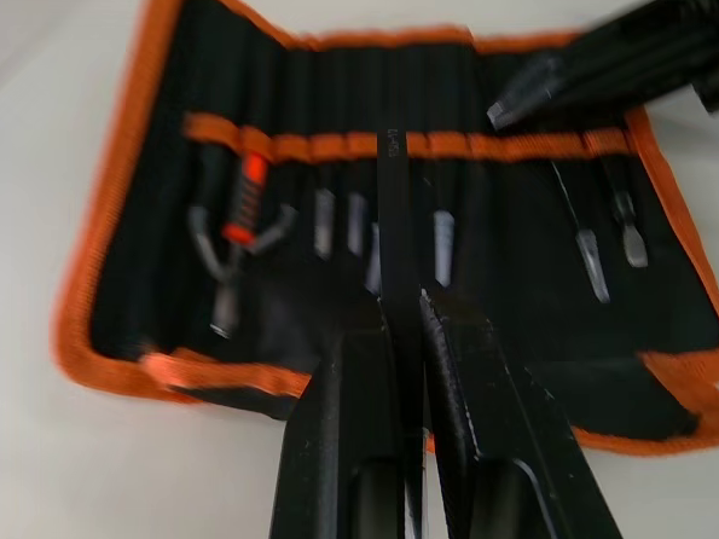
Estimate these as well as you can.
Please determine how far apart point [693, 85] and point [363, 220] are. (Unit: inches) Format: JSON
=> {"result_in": 5.0}
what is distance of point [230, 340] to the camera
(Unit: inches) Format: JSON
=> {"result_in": 6.2}
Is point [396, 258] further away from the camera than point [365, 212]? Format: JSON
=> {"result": false}
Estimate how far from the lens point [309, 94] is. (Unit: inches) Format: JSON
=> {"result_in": 7.9}
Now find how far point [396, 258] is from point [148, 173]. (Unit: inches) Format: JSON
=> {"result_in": 4.5}
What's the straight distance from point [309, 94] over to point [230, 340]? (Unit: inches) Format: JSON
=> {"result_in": 4.3}
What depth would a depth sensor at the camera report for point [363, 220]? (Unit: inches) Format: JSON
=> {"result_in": 7.0}
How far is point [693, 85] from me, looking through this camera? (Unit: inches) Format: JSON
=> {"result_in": 6.6}
